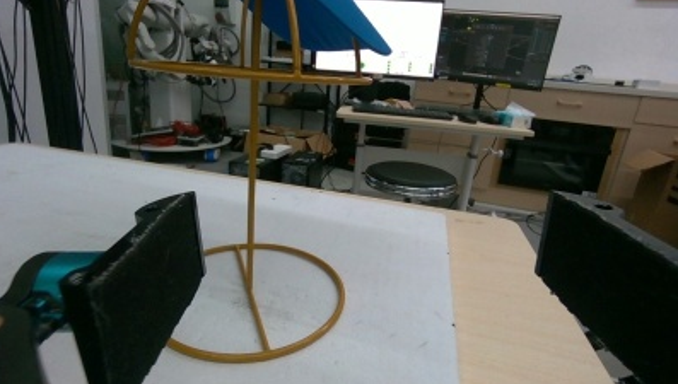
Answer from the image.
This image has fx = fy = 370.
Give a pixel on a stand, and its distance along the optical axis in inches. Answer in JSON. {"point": [253, 197], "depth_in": 11}
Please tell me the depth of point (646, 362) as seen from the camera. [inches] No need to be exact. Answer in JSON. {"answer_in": 3}
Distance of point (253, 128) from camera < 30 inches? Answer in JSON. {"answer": true}
